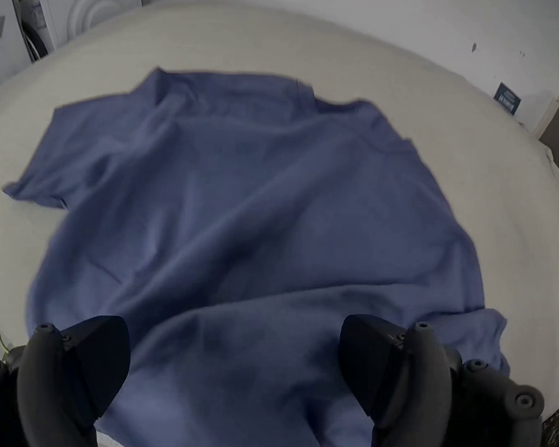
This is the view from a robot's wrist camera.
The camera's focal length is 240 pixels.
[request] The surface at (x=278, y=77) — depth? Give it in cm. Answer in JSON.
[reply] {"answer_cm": 24.9}
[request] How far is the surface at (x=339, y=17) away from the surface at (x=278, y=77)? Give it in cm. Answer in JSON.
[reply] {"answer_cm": 88.1}
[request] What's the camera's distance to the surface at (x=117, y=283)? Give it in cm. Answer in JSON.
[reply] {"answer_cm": 12.9}
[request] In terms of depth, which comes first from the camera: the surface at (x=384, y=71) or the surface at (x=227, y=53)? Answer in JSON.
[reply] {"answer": "surface at (x=227, y=53)"}
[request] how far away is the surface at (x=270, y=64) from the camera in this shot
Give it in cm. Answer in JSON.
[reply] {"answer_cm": 31.1}
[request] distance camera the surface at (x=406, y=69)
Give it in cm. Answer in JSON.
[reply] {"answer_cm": 46.3}
